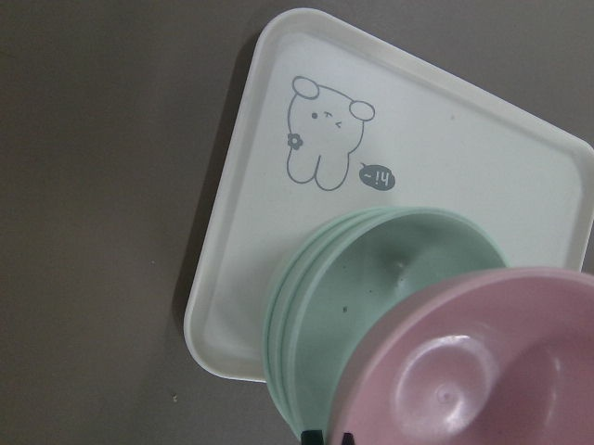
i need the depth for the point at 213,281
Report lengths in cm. approximately 25.3 centimetres
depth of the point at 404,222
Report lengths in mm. approximately 224 millimetres
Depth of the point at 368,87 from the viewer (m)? approximately 0.282 metres
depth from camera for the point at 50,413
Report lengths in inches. approximately 9.0 inches
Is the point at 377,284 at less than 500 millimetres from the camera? yes
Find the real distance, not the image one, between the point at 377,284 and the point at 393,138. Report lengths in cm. approximately 10.2 centimetres
